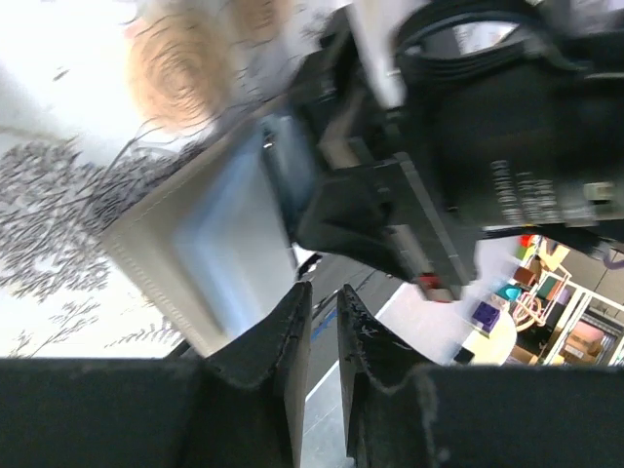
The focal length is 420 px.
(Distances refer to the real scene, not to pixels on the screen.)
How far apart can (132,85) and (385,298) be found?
0.275 metres

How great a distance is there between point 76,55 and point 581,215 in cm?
15.1

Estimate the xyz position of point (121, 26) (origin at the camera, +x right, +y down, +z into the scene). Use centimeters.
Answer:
(-5.8, -6.3, 12.9)

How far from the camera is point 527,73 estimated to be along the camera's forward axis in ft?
0.347

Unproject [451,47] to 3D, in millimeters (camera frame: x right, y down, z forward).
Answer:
(45, -60, 132)

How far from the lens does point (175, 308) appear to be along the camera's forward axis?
187 millimetres

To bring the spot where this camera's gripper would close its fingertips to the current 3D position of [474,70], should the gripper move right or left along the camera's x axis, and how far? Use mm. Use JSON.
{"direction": "right", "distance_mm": 41}

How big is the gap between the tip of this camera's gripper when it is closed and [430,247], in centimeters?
4.1

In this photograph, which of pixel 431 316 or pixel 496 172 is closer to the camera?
pixel 496 172

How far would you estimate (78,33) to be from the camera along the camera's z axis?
12.1 centimetres

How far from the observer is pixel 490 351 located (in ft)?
2.499

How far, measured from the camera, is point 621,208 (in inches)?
4.17

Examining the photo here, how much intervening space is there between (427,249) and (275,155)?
85mm

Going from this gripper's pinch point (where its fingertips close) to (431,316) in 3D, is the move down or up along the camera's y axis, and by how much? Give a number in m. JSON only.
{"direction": "down", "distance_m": 0.077}

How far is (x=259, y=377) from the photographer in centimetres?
6.8

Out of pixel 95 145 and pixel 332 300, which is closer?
pixel 95 145

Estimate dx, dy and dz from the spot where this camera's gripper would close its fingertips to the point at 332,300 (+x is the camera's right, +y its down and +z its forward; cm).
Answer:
(1.1, 2.8, 15.2)

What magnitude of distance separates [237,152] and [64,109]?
0.064 metres

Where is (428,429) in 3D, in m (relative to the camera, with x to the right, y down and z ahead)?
(0.009, 0.015, 0.031)

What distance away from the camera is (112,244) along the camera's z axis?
157 mm

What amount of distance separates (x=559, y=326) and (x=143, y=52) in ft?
13.301

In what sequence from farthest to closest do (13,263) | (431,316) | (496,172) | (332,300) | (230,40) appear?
1. (431,316)
2. (332,300)
3. (230,40)
4. (13,263)
5. (496,172)

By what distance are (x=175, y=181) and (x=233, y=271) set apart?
0.054m

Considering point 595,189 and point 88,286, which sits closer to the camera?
point 595,189

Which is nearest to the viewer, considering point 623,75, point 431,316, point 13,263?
point 623,75

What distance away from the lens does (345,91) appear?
0.379 ft

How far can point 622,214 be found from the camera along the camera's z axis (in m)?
0.109
